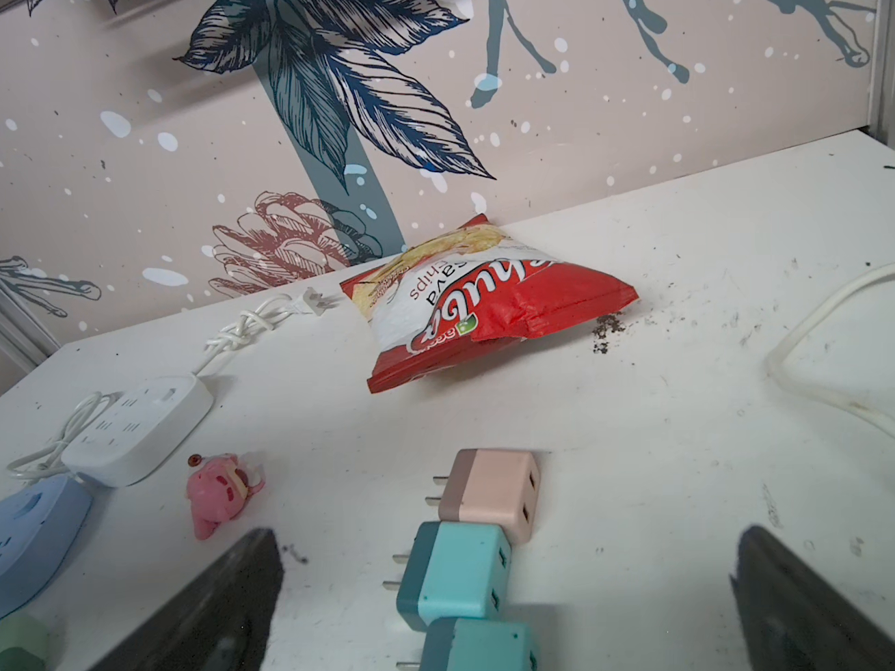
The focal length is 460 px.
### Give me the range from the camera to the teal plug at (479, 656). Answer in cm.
18.3 centimetres

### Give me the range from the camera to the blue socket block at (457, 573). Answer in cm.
21.3 centimetres

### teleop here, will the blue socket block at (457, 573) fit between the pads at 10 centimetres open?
yes

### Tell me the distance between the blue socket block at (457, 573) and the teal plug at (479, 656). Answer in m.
0.035 metres

